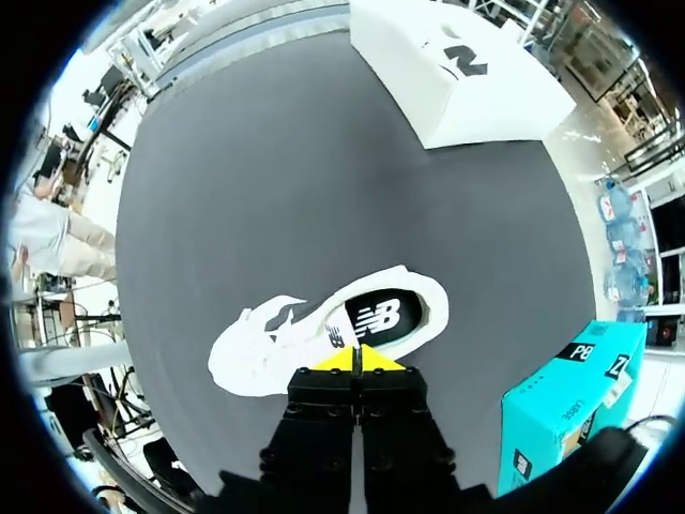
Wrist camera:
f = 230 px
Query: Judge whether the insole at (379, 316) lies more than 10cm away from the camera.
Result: Yes.
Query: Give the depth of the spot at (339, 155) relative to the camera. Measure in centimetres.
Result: Roughly 29.5cm.
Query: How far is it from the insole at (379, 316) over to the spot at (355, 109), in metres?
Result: Roughly 0.318m.
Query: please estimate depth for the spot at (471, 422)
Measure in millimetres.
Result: Roughly 249mm.
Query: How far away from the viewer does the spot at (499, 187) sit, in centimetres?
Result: Roughly 29.0cm.
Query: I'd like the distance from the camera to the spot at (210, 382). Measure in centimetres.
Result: Roughly 25.5cm.
